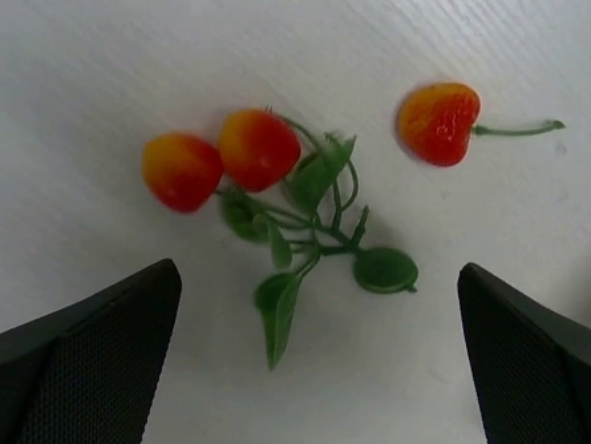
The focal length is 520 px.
In camera coordinates, the spot at column 523, row 33 has a depth of 16.0 cm.
The spot at column 298, row 60 lies at roughly 16.1 cm from the camera.
The spot at column 551, row 323 has a depth from the camera of 9.4 cm.
Measured point to point, the spot at column 523, row 33 and the spot at column 298, row 60 are 7.3 cm apart.
The camera is separated from the spot at column 468, row 44 by 16.0 cm.
